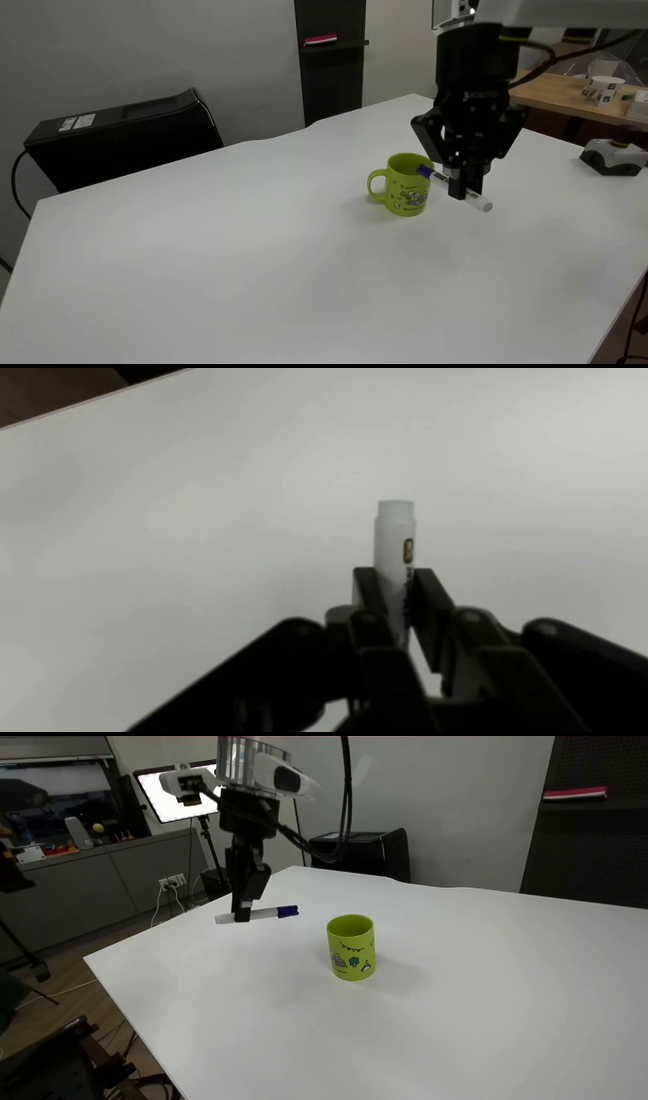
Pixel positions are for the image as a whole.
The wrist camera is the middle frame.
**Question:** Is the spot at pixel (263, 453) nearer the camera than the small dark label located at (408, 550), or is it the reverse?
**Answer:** The small dark label located at (408, 550)

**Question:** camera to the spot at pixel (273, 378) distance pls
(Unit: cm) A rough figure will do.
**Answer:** Around 33 centimetres

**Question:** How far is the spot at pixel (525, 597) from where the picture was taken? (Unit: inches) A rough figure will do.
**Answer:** Around 14 inches

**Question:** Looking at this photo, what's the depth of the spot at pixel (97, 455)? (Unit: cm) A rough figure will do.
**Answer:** Around 32 centimetres

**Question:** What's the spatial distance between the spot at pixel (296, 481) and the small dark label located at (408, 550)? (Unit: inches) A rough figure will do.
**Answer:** Around 7 inches

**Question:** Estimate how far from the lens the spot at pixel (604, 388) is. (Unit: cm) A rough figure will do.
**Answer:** Around 35 centimetres

